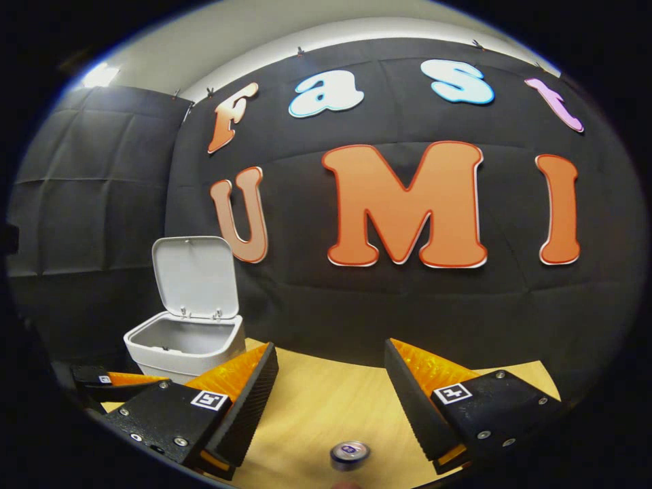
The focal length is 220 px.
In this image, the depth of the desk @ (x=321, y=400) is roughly 41 centimetres.
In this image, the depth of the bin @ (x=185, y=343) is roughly 38 centimetres.
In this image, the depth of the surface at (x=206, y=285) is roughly 40 centimetres.
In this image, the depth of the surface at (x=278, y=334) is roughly 66 centimetres.
